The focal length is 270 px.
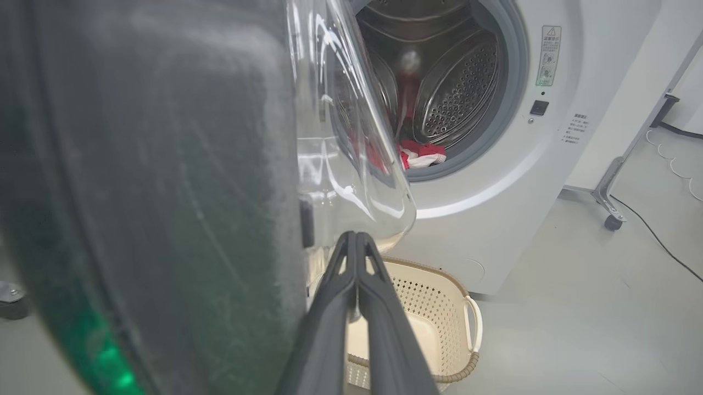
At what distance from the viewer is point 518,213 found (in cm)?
48.9

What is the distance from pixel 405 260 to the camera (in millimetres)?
548

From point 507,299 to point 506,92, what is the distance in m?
0.506

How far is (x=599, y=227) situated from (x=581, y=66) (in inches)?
35.10

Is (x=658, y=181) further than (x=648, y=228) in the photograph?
Yes

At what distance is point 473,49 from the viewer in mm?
601

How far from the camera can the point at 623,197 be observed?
1164 mm

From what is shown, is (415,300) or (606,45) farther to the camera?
(415,300)

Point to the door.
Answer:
(165,192)

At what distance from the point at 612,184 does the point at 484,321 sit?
2.931 ft

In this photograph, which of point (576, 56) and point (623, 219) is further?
point (623, 219)

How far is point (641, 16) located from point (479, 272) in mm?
485

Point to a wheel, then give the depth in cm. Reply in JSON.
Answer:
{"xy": [613, 225], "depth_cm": 94.7}

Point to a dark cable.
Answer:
(659,241)

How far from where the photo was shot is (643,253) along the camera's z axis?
0.863 m

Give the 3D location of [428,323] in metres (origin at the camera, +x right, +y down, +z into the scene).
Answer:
(0.159, 0.245, 0.582)

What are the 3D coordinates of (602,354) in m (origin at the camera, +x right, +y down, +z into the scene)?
(0.544, 0.315, 0.565)

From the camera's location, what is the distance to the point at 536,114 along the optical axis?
0.397m

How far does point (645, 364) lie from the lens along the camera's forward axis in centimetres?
55.2

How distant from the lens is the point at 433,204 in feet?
1.667
